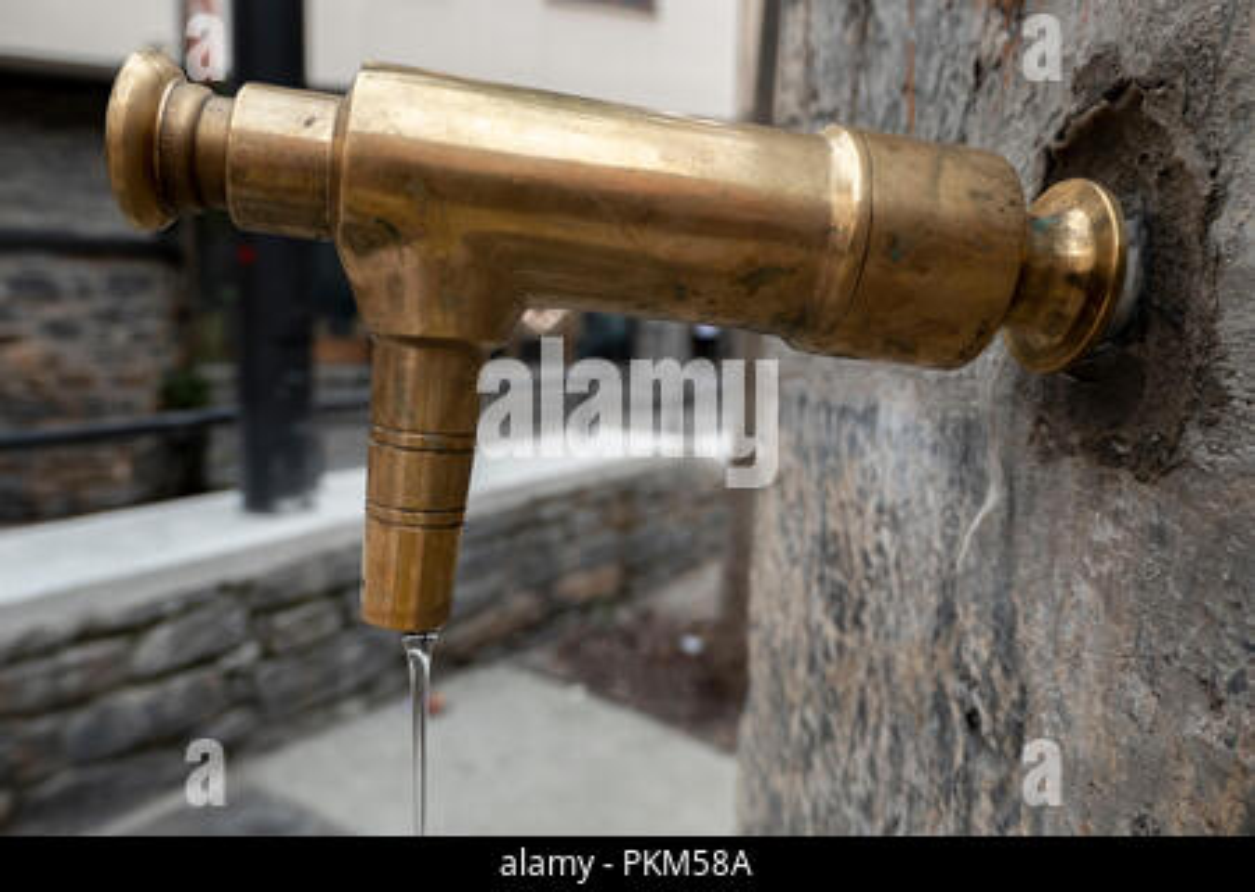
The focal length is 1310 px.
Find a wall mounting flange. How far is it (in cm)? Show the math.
Pixel: (1072, 277)
Edges: (1050, 372), (1094, 182)
Apparent span = √((1094 - 1050)² + (372 - 182)²) = 195 px
True span ≈ 3.0 cm
Depth = focal length · true span / apparent span = 1310 · 3.0 / 195 = 20.2 cm
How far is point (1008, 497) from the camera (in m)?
0.238
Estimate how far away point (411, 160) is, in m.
0.193
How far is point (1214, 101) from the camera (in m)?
0.189
